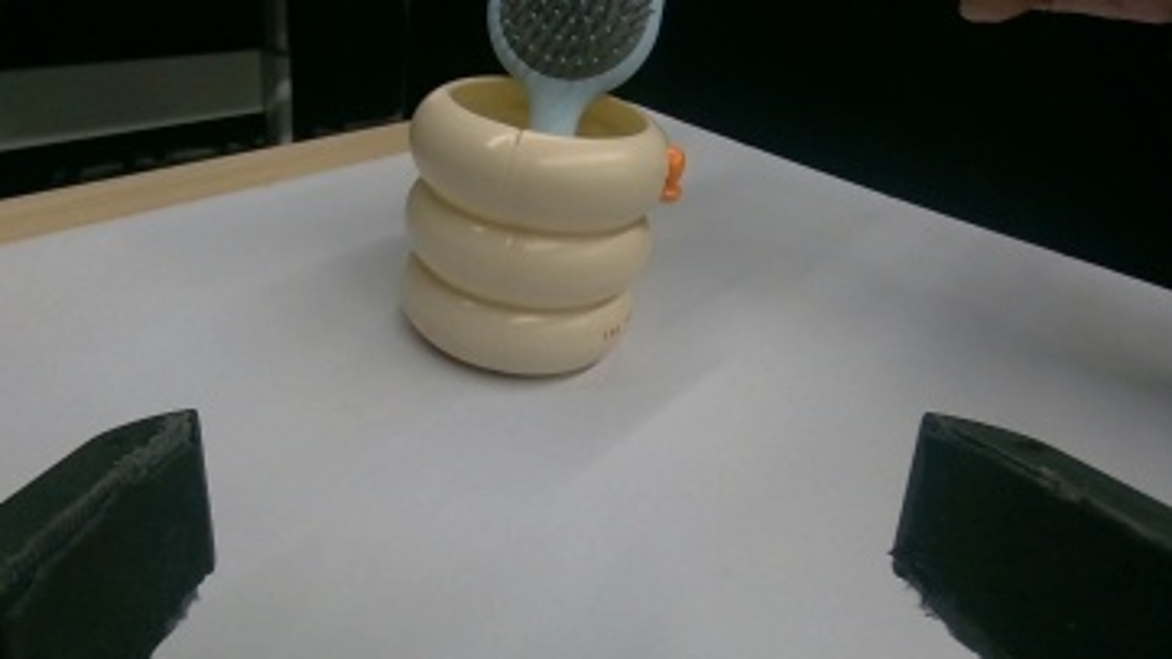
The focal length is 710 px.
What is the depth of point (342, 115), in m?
2.142
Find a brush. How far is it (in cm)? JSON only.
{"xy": [573, 43], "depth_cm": 27.2}
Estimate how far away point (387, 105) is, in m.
2.191
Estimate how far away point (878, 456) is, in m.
0.293
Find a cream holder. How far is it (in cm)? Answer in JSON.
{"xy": [530, 202], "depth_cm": 24.7}
